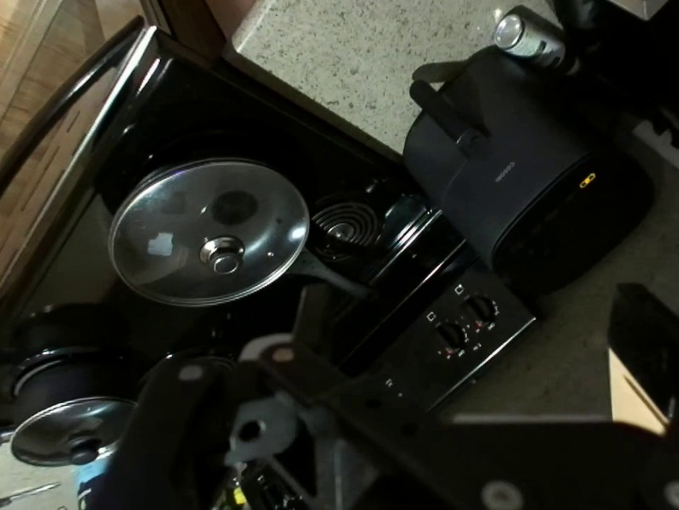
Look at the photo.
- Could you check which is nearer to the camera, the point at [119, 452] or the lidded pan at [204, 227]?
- The point at [119, 452].
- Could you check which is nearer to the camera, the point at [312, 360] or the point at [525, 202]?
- The point at [312, 360].
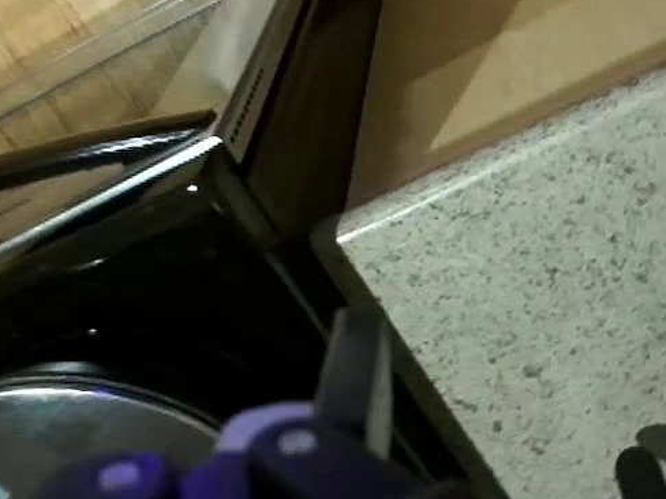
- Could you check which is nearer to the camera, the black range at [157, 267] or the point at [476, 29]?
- The black range at [157, 267].
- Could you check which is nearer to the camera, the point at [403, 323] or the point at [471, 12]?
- The point at [403, 323].
